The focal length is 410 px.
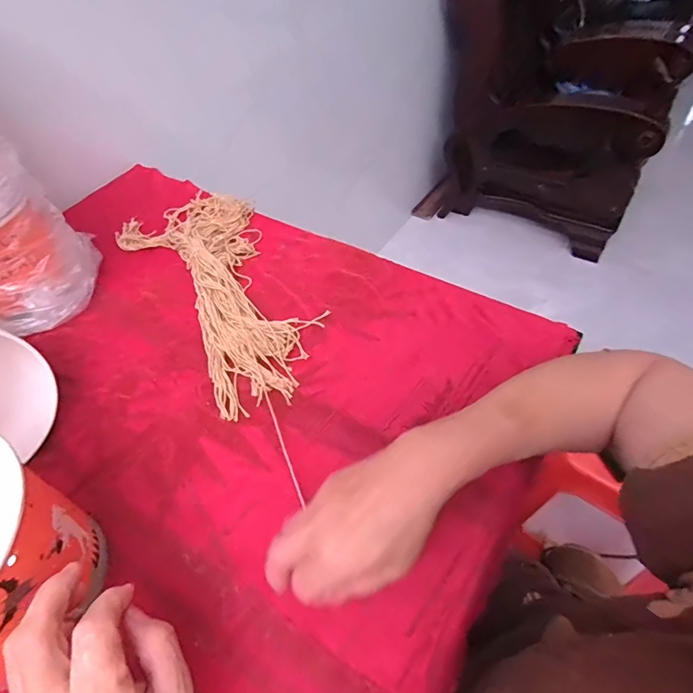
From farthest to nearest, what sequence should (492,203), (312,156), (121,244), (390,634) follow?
(312,156)
(492,203)
(121,244)
(390,634)

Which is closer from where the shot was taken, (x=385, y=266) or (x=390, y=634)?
(x=390, y=634)

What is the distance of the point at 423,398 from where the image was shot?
42.8 cm

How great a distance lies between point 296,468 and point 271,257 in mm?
317

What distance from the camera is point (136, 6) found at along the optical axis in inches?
65.87

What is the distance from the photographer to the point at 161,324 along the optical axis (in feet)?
1.70

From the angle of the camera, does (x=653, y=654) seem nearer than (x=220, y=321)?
Yes

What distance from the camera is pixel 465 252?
6.375ft

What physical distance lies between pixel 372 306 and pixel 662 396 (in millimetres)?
307

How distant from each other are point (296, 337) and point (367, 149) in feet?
5.58

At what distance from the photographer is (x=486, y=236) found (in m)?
1.85

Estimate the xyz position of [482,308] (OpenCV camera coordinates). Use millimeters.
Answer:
(163, -46, 495)

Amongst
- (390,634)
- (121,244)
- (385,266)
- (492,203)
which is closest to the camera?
(390,634)

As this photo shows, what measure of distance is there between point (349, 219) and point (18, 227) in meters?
1.81

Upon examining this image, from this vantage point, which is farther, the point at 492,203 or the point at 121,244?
the point at 492,203

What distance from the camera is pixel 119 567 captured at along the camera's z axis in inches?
13.64

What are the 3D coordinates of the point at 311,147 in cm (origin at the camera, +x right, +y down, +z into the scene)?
(-17.2, -96.5, 201.4)

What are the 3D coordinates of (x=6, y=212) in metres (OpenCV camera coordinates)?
(-0.362, -0.143, 0.442)

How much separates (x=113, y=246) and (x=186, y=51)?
1674mm

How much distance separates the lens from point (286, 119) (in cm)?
194.9

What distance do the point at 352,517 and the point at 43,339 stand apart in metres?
0.47

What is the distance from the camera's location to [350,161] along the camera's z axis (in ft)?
6.51

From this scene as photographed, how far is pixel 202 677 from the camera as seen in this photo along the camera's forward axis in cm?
29.6
